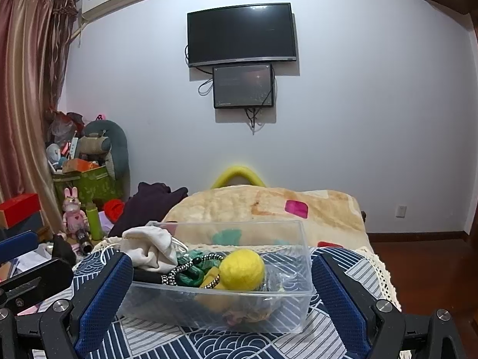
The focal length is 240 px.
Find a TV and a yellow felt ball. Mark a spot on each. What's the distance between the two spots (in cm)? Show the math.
TV: at (241, 33), depth ~ 131.4 cm
Yellow felt ball: at (241, 268), depth ~ 22.8 cm
Gap across the image ~ 112.9 cm
Depth gap = 131.4 - 22.8 = 108.6 cm
Distance = sqrt(gap across the image**2 + depth gap**2) = sqrt(112.9**2 + 108.6**2) = 156.7 cm
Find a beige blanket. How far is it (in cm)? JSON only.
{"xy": [333, 218], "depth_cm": 77.1}
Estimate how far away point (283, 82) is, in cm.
141.5
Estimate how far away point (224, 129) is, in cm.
161.7
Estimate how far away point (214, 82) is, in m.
1.46
